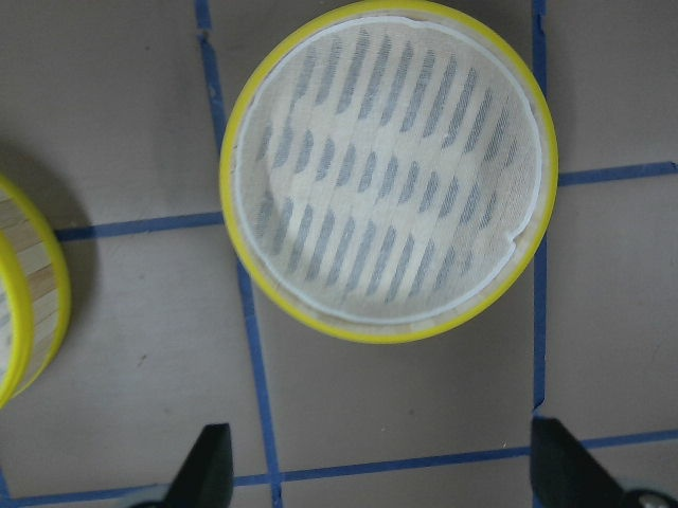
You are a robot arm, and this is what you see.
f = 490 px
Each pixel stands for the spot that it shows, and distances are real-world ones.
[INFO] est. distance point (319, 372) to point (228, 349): 8 centimeters
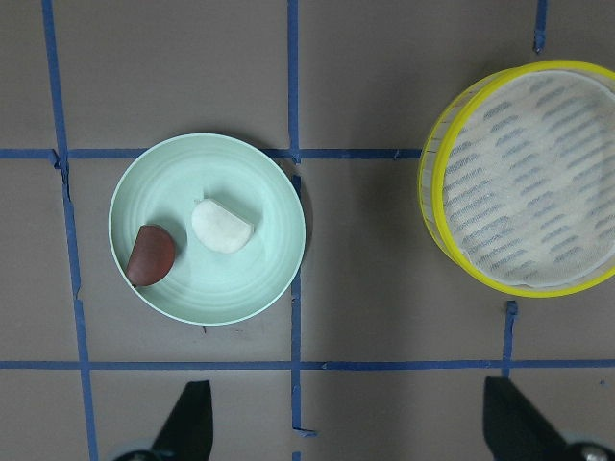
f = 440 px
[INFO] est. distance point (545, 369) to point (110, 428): 52 centimeters
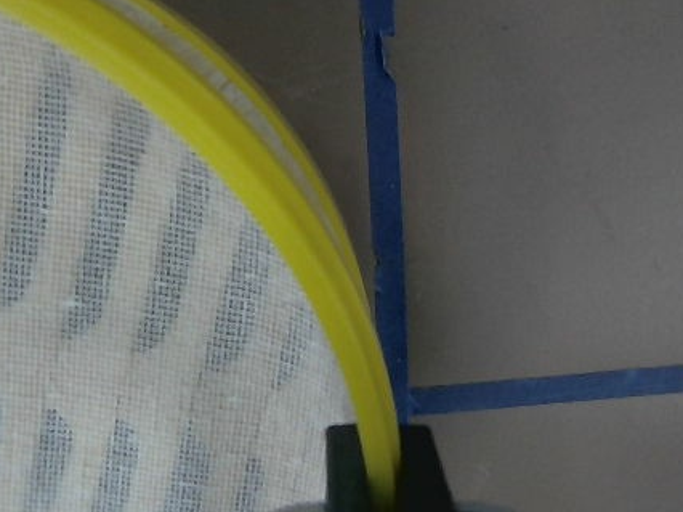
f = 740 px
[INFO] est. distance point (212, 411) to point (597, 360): 14 centimeters
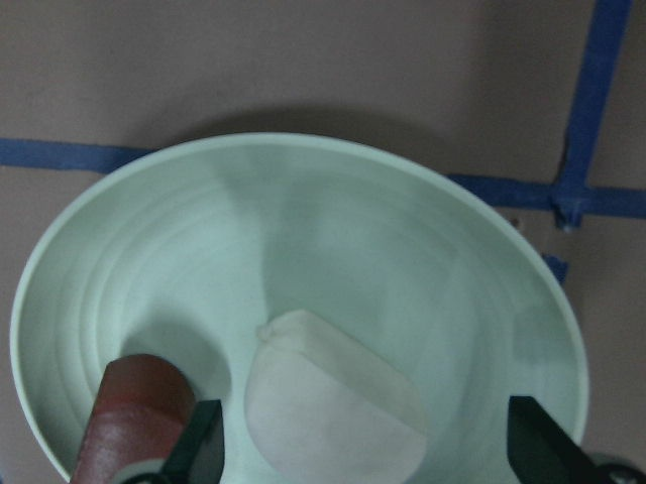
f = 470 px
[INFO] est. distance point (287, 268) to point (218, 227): 3 centimeters
